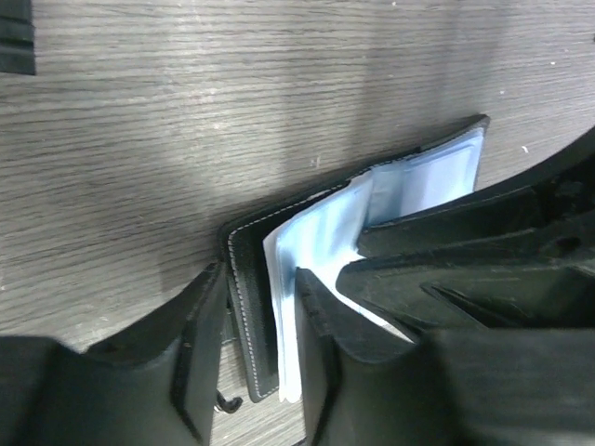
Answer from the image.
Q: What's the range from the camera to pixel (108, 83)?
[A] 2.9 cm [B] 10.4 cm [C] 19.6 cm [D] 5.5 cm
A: B
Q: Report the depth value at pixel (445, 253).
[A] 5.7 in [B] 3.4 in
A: A
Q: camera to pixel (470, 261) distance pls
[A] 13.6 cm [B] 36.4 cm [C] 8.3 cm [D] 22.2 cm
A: A
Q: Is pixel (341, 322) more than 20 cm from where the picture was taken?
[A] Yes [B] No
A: B
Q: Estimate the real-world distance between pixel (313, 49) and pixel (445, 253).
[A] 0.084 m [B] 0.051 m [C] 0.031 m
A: A
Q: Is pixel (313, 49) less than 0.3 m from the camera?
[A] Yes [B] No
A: A
